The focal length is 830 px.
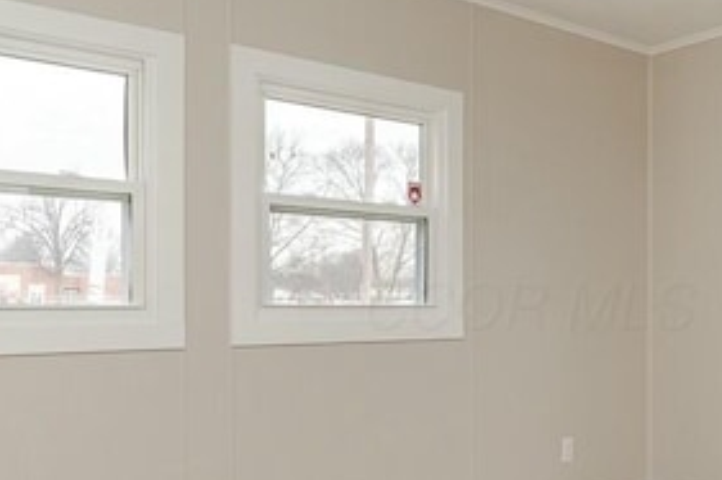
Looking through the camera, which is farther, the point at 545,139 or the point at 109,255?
the point at 545,139

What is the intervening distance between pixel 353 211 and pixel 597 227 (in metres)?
1.55

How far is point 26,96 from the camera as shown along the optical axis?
3.31 m

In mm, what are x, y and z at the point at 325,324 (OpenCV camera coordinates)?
(-140, 380, 3730)

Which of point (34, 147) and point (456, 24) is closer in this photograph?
point (34, 147)

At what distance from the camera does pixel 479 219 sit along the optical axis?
13.6 ft

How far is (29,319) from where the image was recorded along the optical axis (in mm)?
3200

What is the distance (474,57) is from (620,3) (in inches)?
32.2

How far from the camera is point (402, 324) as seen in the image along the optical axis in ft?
12.9

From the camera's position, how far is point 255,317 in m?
3.56

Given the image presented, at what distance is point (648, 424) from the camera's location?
474cm

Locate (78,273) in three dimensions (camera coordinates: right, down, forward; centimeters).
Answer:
(-101, 14, 334)

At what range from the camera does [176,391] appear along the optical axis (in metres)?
3.40

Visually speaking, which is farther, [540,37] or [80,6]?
[540,37]

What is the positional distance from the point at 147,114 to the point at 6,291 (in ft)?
2.69

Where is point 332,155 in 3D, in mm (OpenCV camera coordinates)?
(-103, -376, 3888)

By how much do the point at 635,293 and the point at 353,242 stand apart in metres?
1.89

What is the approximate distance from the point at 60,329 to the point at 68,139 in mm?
702

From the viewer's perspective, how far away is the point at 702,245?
4487 mm

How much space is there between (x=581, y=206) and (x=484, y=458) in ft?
4.95

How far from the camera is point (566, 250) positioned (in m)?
4.47
